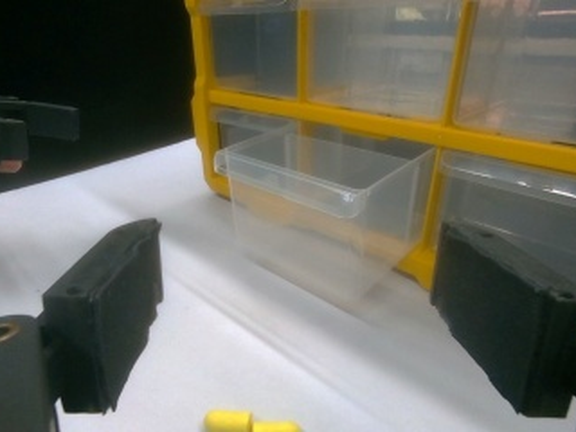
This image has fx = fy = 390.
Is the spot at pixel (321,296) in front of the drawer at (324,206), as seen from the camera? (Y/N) N
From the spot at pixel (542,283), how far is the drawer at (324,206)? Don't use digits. fifteen centimetres
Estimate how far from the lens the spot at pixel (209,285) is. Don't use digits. thirty-one centimetres
